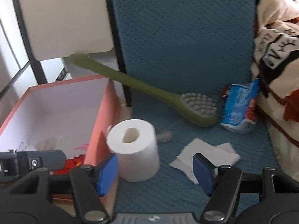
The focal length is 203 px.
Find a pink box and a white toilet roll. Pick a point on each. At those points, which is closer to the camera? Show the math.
Pink box: pixel (100, 126), depth ~ 41.9 cm
White toilet roll: pixel (134, 147), depth ~ 36.0 cm
Depths: 36.0 < 41.9
Closer: white toilet roll
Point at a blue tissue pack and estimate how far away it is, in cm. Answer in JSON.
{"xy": [240, 107], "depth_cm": 48.7}
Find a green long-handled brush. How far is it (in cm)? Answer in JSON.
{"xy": [152, 90], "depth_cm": 51.7}
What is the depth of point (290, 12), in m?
0.418
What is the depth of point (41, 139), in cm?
54.6
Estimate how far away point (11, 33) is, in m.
0.618
